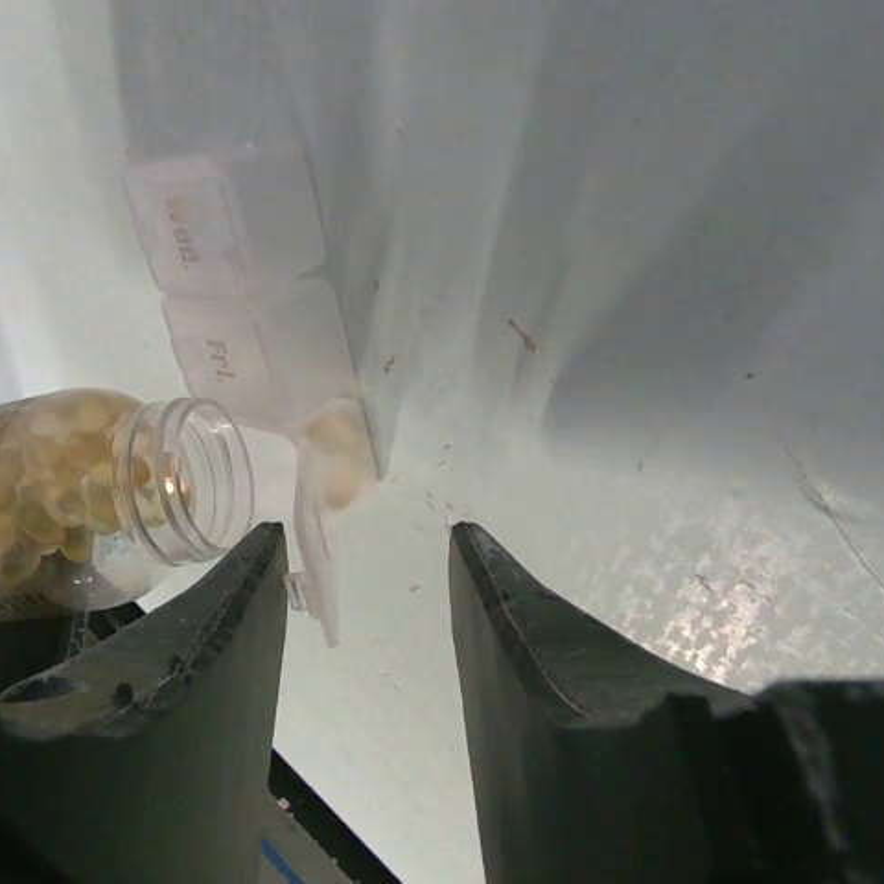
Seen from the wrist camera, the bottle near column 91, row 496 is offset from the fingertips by 5.9 cm to the left.
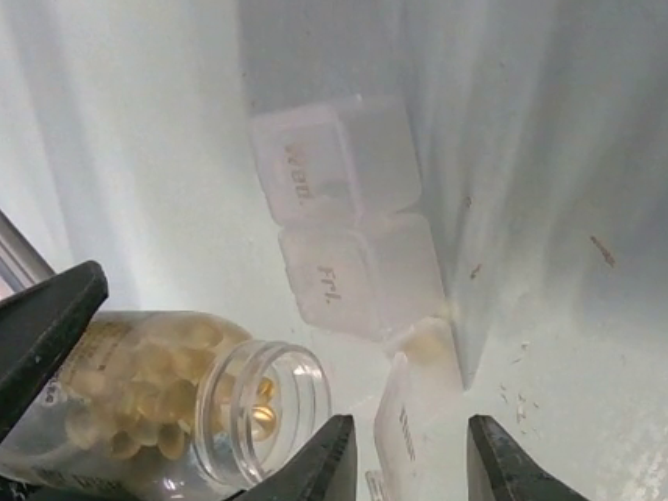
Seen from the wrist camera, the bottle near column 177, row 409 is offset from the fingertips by 5.5 cm to the left.
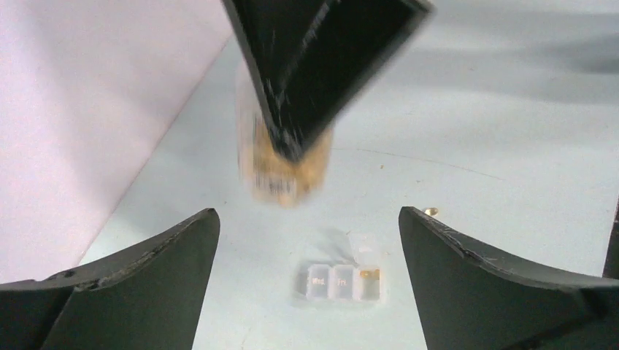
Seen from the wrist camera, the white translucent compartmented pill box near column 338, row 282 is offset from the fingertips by 3.3 cm to the right.
